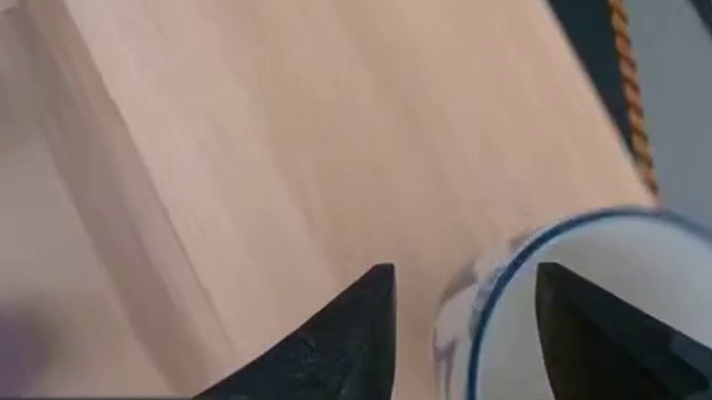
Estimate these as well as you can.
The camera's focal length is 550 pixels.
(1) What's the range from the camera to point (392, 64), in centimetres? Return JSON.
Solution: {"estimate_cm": 24.3}
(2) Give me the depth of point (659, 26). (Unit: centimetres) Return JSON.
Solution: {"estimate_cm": 133.3}
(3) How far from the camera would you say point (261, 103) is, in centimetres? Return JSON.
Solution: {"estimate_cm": 23.8}
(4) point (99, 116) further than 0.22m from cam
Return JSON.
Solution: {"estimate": true}
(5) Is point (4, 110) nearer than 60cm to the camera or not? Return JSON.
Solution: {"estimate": true}
